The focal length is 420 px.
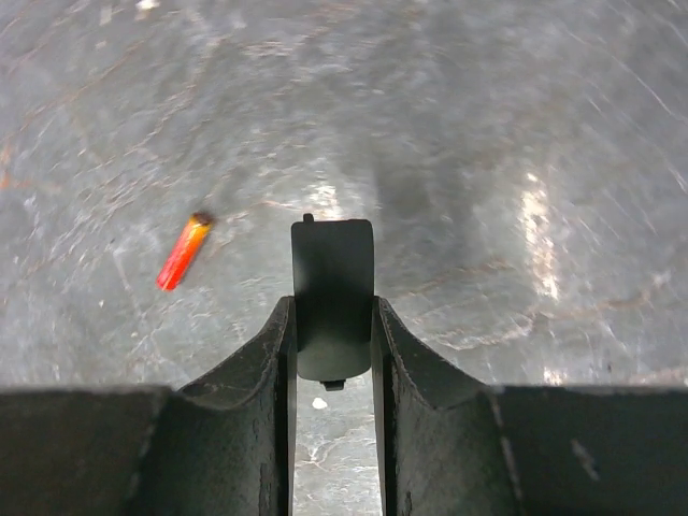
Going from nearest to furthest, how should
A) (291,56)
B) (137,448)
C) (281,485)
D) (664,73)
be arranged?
(137,448)
(281,485)
(664,73)
(291,56)

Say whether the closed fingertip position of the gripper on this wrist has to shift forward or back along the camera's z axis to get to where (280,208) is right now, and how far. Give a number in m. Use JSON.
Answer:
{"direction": "forward", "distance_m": 0.043}

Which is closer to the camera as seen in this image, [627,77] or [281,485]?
[281,485]

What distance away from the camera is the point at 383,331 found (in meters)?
0.11

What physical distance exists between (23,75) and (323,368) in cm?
21.6

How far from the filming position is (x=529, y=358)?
0.18 m

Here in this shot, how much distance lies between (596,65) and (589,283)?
80 mm

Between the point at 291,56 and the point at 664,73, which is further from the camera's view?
the point at 291,56

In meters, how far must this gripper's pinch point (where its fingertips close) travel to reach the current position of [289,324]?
0.03

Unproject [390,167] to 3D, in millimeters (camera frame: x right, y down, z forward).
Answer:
(20, -38, 174)

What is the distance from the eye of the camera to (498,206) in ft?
0.55

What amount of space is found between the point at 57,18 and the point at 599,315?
0.912 feet

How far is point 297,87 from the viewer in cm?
17.7

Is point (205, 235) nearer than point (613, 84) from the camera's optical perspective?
No

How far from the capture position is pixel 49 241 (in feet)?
0.78

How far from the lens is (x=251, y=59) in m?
0.18

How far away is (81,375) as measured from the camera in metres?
0.26

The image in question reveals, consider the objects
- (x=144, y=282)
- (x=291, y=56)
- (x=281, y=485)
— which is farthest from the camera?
(x=144, y=282)

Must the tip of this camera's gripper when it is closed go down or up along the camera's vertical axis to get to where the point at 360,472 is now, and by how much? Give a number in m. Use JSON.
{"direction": "down", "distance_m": 0.092}

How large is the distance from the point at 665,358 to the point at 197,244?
8.08 inches

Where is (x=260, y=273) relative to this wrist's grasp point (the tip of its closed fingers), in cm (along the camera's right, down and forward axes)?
(-3.7, -1.1, 5.4)

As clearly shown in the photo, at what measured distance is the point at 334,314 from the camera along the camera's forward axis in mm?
142

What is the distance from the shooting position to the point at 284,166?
0.19m

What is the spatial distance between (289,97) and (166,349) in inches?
5.92

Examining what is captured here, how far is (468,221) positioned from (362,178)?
0.05m

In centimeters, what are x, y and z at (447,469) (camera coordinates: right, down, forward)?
(1.4, 2.7, 5.4)

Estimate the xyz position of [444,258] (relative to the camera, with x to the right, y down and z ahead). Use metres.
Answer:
(0.043, 0.000, 0.177)
